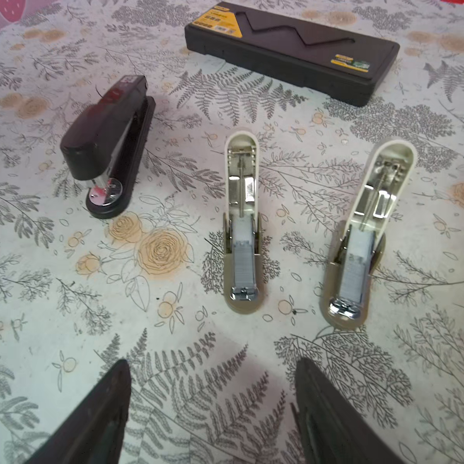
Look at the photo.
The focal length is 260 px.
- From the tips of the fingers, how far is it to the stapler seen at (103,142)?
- About 16.9 cm.
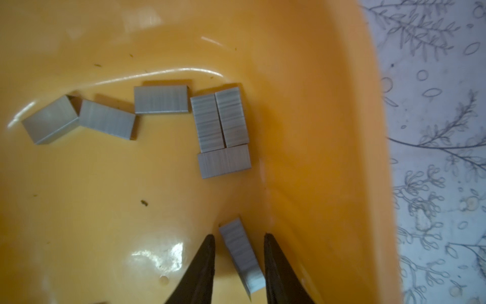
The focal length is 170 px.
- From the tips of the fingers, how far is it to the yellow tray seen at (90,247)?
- About 8.3 cm.
